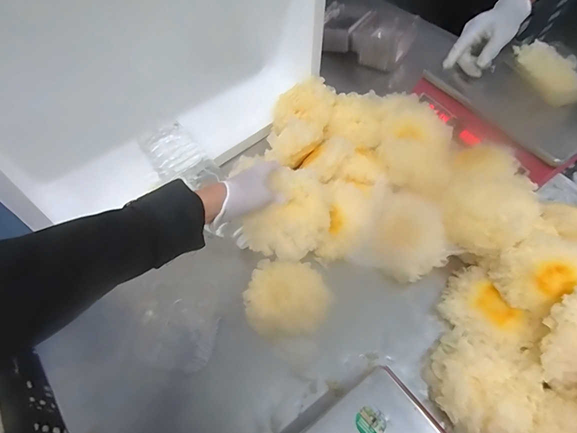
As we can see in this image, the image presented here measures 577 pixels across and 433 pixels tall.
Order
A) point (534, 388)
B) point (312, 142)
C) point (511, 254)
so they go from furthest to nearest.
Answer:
1. point (312, 142)
2. point (511, 254)
3. point (534, 388)

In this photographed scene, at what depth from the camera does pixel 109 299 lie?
0.53m

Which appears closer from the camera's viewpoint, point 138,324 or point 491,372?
point 491,372

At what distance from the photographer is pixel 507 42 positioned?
63.0 centimetres

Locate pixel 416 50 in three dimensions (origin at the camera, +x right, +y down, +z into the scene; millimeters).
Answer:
(300, -389, 858)

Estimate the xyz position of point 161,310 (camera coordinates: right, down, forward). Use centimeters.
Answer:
(-18.8, 14.0, 54.2)

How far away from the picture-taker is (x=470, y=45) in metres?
0.63

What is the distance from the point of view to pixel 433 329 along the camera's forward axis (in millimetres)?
537

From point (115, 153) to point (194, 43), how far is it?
29.1 cm

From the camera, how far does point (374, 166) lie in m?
0.63

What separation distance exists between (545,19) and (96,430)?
143.9 cm

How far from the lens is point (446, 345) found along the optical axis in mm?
504

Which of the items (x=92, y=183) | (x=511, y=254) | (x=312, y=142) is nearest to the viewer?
(x=511, y=254)

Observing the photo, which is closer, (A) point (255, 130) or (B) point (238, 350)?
(B) point (238, 350)

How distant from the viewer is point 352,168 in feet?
2.08

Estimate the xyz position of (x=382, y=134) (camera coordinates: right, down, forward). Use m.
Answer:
(0.171, -0.150, 0.667)

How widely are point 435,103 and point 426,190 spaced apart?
234 mm

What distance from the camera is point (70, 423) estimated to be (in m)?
0.47

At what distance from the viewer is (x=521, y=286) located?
489 mm

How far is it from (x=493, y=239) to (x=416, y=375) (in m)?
0.22

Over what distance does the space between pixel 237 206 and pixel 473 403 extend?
0.37 metres

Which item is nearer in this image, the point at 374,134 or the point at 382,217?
the point at 382,217

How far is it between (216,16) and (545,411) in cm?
84.3
